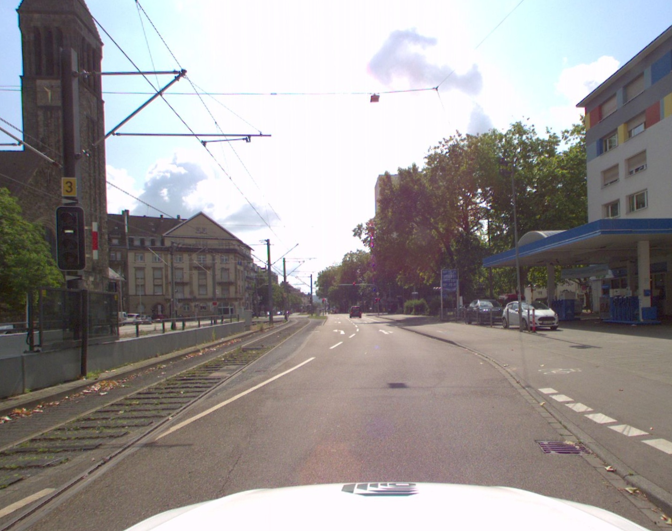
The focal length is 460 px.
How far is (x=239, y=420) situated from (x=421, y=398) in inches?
119

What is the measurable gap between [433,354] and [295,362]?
4.49m

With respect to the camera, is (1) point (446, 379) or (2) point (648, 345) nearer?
(1) point (446, 379)

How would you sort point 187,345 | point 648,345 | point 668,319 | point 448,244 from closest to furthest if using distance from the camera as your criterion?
point 648,345, point 187,345, point 668,319, point 448,244

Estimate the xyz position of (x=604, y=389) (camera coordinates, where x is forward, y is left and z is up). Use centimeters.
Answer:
(730, -463, -210)

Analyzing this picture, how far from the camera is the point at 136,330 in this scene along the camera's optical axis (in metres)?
13.2

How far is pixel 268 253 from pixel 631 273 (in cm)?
2917

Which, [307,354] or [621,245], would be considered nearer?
[307,354]

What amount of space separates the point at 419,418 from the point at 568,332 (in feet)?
51.0

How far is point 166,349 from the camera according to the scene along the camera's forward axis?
14947 millimetres

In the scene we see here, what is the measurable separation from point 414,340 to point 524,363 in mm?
9722

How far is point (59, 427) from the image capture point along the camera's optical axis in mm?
6339

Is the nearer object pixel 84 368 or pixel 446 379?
pixel 446 379

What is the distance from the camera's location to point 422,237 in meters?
51.0

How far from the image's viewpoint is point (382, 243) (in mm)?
54941

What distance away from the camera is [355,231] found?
54837 mm

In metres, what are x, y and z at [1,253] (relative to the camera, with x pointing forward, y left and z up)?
(38.10, 25.90, 0.72)

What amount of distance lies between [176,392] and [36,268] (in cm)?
3478

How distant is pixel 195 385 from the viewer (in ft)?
30.5

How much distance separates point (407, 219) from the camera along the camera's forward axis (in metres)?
50.1

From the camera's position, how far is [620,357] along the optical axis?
35.1ft

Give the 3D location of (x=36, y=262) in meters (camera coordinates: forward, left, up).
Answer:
(36.51, 22.38, 0.04)

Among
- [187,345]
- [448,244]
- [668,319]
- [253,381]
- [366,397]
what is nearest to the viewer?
[366,397]
